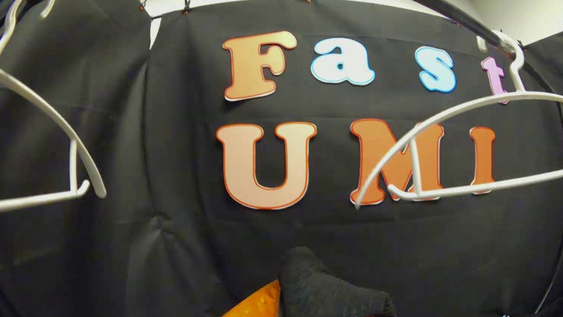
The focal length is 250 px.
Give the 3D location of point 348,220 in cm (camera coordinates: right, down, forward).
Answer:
(20.8, 21.8, 70.9)

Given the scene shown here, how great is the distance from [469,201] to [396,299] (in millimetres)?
486

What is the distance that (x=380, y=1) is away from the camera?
89.0 centimetres

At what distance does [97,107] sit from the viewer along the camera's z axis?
0.558 m

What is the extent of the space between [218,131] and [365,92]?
1.729 ft

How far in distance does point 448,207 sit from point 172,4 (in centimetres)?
159.2

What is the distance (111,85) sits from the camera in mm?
618

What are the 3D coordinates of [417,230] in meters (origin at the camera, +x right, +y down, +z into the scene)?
(0.446, 0.269, 0.673)

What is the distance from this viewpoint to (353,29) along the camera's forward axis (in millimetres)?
832

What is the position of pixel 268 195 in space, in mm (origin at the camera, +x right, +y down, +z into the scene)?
(-41, 131, 755)

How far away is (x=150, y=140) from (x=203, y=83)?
12.01 inches

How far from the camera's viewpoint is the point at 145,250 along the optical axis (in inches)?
26.00

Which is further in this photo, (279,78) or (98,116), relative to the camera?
(279,78)

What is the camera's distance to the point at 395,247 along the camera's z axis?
679 mm

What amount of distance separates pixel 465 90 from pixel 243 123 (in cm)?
87.7

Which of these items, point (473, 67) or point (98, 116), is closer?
point (98, 116)

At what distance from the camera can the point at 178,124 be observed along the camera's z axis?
0.818 m

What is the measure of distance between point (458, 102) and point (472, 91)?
113 millimetres

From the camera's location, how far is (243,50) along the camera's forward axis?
823 mm

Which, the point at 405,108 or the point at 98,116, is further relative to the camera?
the point at 405,108

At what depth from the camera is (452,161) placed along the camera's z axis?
0.683 m
